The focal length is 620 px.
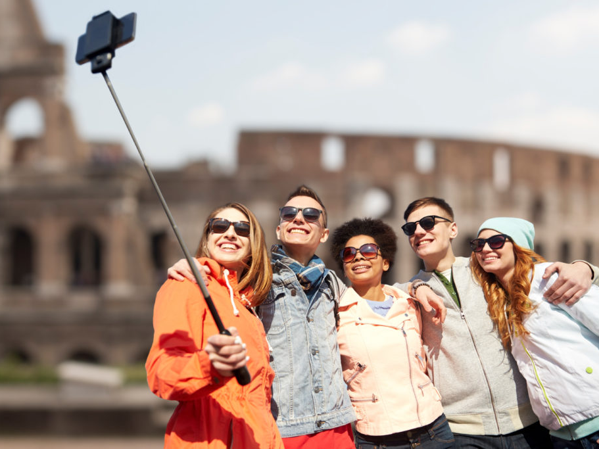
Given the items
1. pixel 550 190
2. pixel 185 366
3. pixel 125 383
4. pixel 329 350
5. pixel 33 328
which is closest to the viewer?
pixel 185 366

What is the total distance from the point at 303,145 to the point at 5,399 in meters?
12.6

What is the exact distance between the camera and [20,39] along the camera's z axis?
20907 millimetres

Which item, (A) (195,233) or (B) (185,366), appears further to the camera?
(A) (195,233)

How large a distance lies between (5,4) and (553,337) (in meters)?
22.6

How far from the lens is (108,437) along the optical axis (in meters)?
14.8

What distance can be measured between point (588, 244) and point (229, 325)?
91.9 feet

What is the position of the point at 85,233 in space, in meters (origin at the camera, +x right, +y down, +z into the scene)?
(-8.08, 0.32, 23.30)

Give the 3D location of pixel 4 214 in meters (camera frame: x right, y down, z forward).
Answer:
(-9.73, -0.32, 20.38)

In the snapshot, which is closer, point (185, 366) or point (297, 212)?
point (185, 366)

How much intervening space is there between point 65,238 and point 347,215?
9.43 meters

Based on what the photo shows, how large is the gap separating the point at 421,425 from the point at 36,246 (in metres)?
20.4

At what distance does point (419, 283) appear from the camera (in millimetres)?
3521

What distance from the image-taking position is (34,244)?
74.0 feet

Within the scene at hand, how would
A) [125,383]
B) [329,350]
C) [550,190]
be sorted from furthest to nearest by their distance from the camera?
[550,190] → [125,383] → [329,350]

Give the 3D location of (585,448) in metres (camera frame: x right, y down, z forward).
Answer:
(1.40, 1.09, 3.03)

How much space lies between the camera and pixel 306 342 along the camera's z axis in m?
3.06

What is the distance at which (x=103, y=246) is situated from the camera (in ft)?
72.0

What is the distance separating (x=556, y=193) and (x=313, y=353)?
24.7 metres

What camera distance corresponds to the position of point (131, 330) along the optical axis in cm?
1929

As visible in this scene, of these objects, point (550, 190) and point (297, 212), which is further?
point (550, 190)

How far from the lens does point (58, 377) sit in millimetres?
15639

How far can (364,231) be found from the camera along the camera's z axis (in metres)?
3.53
